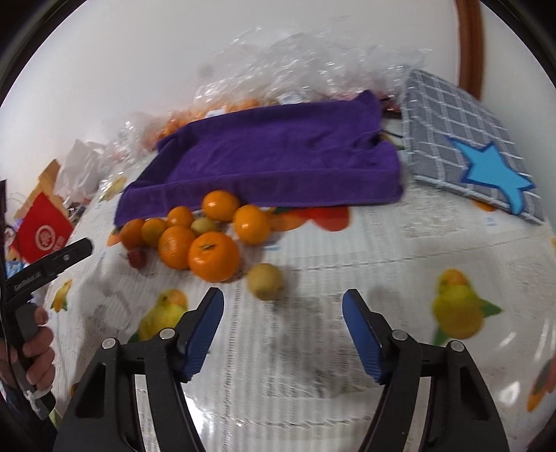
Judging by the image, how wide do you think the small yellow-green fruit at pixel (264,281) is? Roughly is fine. ~3 centimeters
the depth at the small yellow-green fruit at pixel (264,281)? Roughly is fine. ~15 centimeters
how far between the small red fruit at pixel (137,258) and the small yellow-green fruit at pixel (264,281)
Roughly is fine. ~15 centimeters
